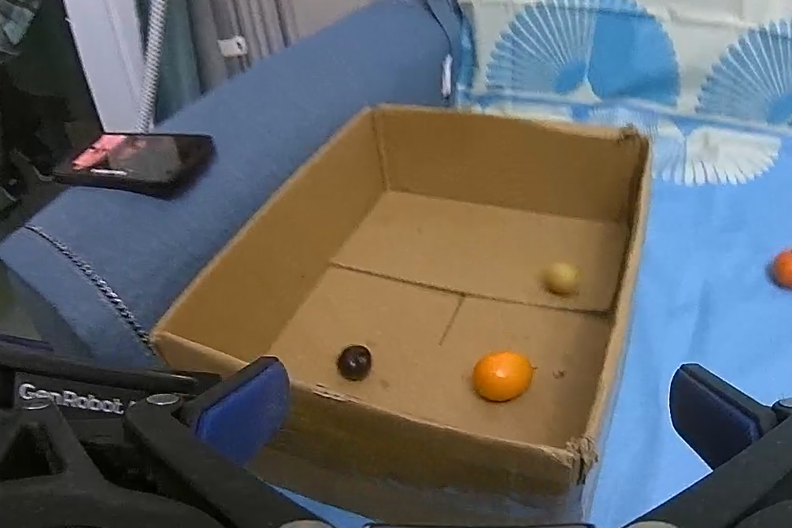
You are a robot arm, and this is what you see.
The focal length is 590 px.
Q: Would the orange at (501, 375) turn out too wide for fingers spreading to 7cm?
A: no
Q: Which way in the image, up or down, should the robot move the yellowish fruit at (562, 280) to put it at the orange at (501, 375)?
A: down
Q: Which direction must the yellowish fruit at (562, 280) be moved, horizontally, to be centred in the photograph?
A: left
